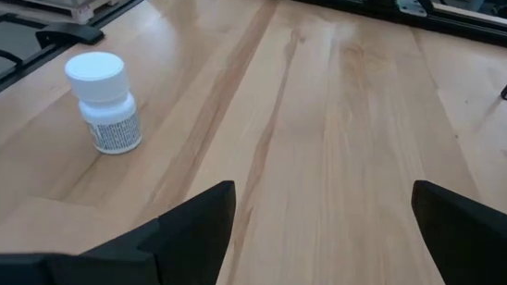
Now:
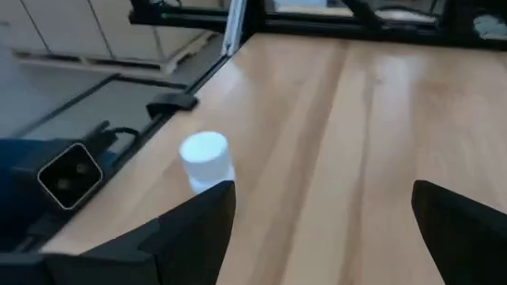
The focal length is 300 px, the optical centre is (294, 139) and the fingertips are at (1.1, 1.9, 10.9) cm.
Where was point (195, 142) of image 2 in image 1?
[86, 58]
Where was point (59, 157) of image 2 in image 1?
out of view
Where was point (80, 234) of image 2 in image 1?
out of view
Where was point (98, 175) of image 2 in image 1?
out of view
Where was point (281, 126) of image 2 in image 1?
[197, 69]
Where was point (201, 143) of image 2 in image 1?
[92, 60]
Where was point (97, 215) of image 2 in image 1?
out of view
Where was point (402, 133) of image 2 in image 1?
[318, 87]
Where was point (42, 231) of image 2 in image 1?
out of view
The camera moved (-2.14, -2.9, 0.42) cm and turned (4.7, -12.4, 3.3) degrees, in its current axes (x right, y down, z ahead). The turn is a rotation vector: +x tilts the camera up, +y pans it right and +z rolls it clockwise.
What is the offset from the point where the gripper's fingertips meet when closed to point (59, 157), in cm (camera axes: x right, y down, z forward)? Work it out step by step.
Same point in image 1: out of view, so can't triangulate
Depth by eye ~ 22.9 cm
Right of the camera ~ -18.2 cm
Down from the camera ~ 1.4 cm
From the fingertips = (right, down, depth) - fingertips = (-18.2, 1.4, 22.9) - (1.1, 1.9, 10.9) = (-19.3, -0.5, 12.0) cm
Is that point where the fingertips would close? no
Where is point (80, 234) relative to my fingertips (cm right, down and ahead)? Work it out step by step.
Same point in image 1: out of view, so can't triangulate
Depth by eye ~ 23.3 cm
Right of the camera ~ -16.9 cm
Down from the camera ~ 7.5 cm
From the fingertips = (right, down, depth) - fingertips = (-16.9, 7.5, 23.3) - (1.1, 1.9, 10.9) = (-18.0, 5.6, 12.4) cm
Is that point where the fingertips would close? no
